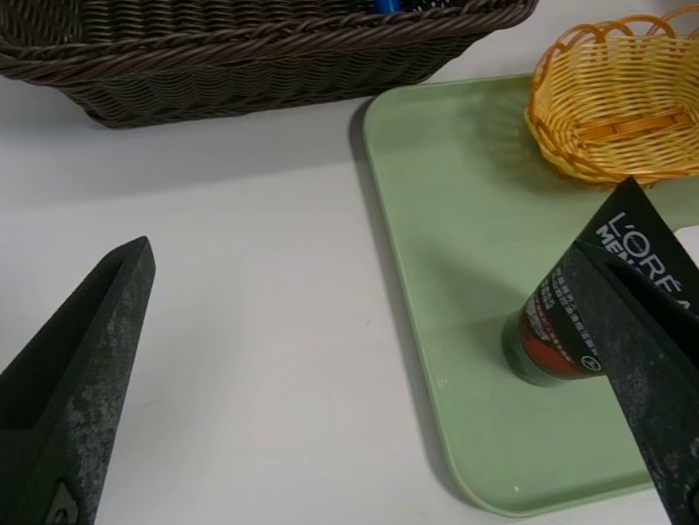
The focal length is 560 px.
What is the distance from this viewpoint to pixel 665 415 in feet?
0.300

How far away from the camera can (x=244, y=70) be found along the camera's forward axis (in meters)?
0.303

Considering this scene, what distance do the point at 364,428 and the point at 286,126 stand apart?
0.656 feet

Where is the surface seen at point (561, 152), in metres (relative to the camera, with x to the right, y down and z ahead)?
(0.120, -0.062, 0.322)

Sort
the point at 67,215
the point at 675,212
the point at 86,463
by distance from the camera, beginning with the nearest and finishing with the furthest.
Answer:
the point at 86,463, the point at 67,215, the point at 675,212

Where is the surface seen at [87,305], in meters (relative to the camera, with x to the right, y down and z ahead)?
(-0.046, 0.008, 0.095)

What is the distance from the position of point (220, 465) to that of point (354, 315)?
0.110 meters

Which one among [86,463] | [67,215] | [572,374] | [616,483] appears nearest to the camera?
[86,463]

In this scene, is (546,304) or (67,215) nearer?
(546,304)

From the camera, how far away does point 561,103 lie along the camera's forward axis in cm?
37.7

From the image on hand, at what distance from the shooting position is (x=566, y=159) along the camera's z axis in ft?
1.062

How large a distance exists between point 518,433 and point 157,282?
219 mm

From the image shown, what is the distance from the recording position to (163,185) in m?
0.342

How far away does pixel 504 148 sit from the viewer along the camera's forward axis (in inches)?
14.98

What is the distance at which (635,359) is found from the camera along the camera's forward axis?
0.100 metres

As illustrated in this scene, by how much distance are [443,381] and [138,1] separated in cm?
32.6

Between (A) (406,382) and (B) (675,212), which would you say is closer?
(A) (406,382)

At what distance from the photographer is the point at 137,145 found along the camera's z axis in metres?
0.351

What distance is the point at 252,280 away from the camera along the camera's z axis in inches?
12.76

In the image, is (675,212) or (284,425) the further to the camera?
(675,212)

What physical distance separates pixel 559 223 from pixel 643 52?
5.21 inches

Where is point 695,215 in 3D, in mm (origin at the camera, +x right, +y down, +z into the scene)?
(227, -31, 376)

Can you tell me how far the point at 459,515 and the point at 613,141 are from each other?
0.256 meters
